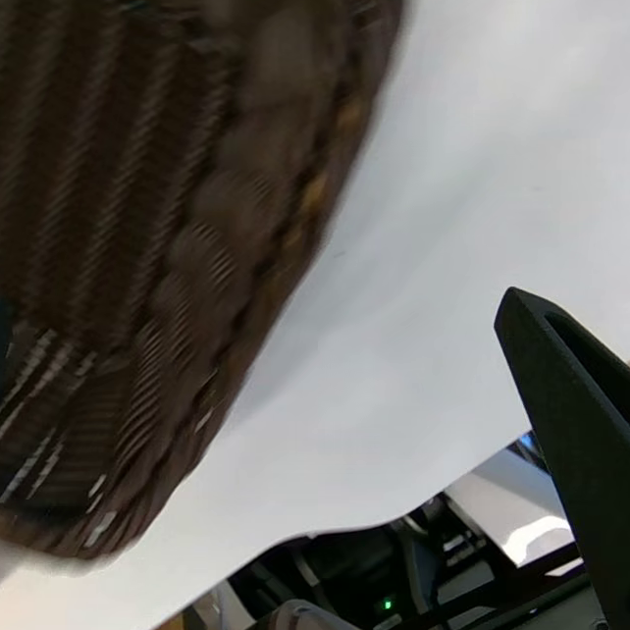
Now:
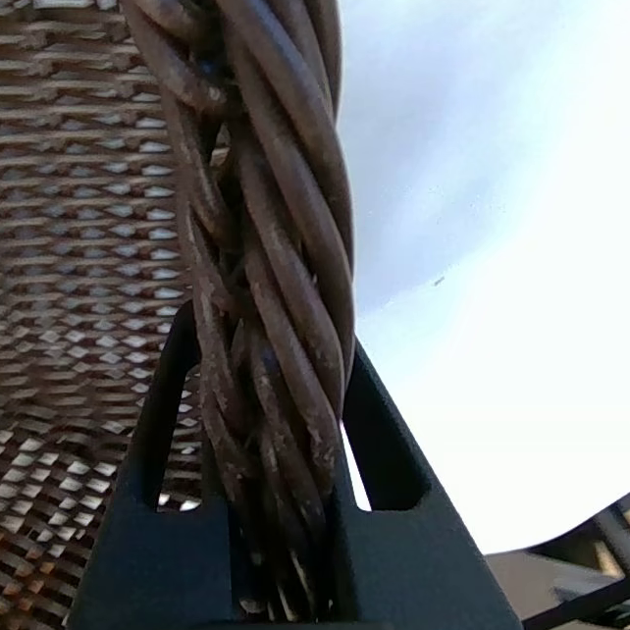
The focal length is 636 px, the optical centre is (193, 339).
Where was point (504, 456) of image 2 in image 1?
[348, 470]
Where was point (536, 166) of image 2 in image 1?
[406, 206]
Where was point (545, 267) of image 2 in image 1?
[402, 295]
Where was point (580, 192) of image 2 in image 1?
[436, 235]
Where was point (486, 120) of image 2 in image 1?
[373, 159]
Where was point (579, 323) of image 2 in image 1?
[423, 350]
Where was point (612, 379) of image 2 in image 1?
[444, 407]
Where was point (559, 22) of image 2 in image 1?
[436, 95]
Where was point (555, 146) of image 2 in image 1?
[422, 193]
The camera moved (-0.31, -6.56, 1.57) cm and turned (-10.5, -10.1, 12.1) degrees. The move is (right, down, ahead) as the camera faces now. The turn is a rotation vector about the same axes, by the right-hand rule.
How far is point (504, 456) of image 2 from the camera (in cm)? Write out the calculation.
In image 1: (348, 470)
Lens distortion: small
Without the rotation = (348, 470) rotated by (10.5, 10.1, -12.1) degrees = (483, 308)
Parallax in y = 308 - 456 = -148 px
Pixels from centre = 308 - 339 = -31 px
Depth = (focal length * move down - pixels from centre * move ahead) / parallax = (636 * (-6.56) - (-31) * 1.57) / (-148) = (-4172.16 - (-48.67)) / (-148) = -4123.49 / (-148) = 27.9 cm
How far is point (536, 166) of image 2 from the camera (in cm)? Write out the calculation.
In image 1: (406, 206)
Lens distortion: small
Without the rotation = (406, 206) rotated by (10.5, 10.1, -12.1) degrees = (507, 0)
Parallax in y = 0 - 166 = -166 px
Pixels from centre = 0 - 339 = -339 px
Depth = (focal length * move down - pixels from centre * move ahead) / parallax = (636 * (-6.56) - (-339) * 1.57) / (-166) = (-4172.16 - (-532.23)) / (-166) = -3639.93 / (-166) = 21.9 cm
